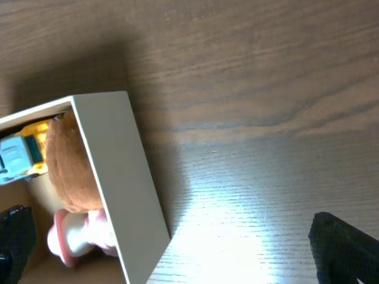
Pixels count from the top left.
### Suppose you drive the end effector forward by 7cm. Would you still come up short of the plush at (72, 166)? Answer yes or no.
yes

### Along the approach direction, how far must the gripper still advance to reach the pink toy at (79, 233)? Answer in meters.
0.176m ahead.

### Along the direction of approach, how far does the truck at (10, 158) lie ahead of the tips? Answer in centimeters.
Estimated 19.8cm.

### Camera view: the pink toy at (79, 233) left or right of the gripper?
I'm going with left.

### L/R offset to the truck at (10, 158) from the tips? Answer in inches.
6.8in left.

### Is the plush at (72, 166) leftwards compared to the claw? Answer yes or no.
yes

